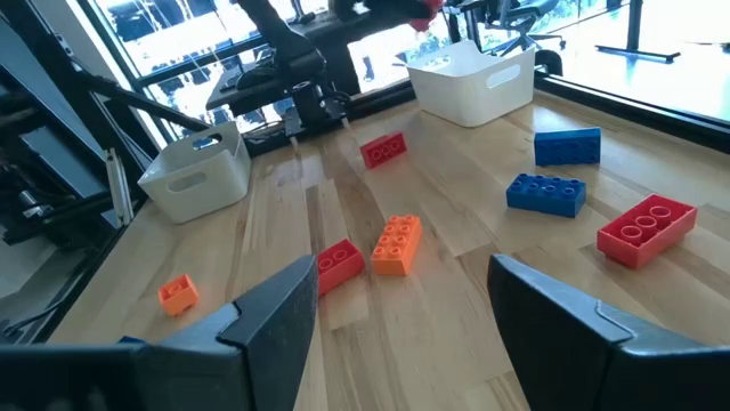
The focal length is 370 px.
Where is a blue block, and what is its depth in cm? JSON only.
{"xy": [538, 193], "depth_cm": 34.7}
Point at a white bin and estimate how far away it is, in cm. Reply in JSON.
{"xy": [472, 86], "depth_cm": 51.1}
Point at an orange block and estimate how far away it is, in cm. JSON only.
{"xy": [391, 258], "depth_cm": 33.3}
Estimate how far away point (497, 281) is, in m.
0.097
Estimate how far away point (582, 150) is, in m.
0.388
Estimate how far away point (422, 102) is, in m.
0.660
